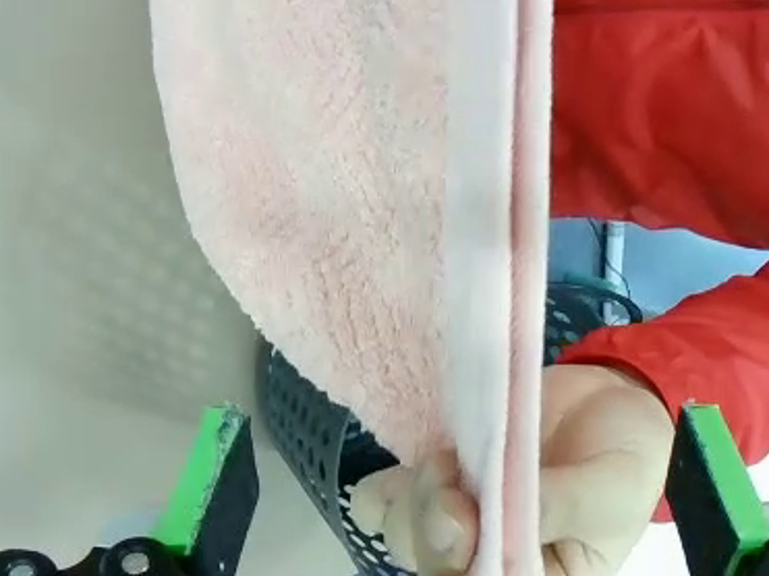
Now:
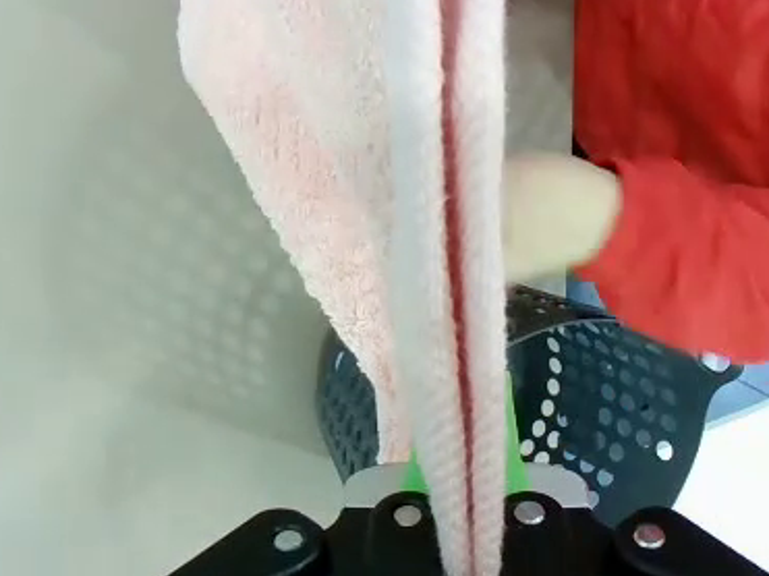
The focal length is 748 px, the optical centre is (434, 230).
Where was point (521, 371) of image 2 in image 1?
hidden
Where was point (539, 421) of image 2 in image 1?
hidden
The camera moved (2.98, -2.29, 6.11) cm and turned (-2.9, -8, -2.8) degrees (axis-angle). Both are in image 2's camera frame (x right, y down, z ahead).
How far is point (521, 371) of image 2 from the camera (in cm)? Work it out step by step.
In image 1: hidden, so can't triangulate
Estimated depth ≈ 64.4 cm
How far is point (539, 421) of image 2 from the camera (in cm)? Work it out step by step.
In image 1: hidden, so can't triangulate
Estimated depth ≈ 63.1 cm
